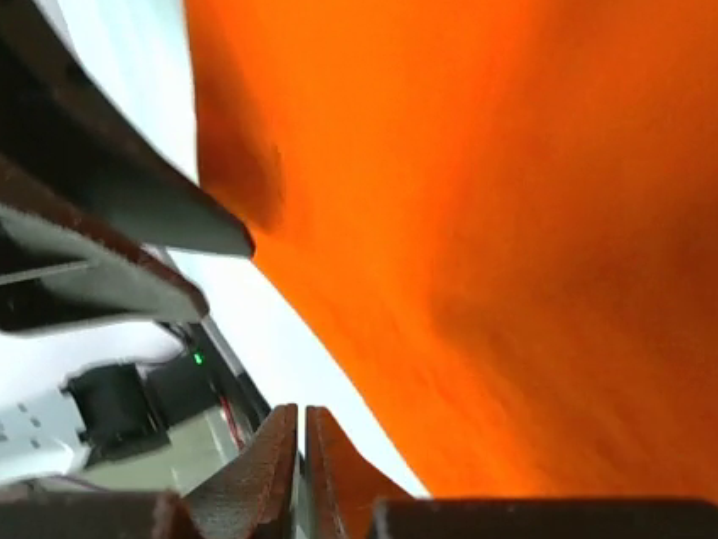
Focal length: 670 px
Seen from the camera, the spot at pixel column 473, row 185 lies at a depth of 141 millimeters.
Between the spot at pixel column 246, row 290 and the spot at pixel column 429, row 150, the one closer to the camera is the spot at pixel column 429, row 150.
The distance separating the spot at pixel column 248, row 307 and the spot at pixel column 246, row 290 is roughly 24 millimeters.
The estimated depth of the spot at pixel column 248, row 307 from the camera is 454 millimeters.
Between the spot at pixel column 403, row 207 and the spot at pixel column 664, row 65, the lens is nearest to the spot at pixel column 664, row 65.
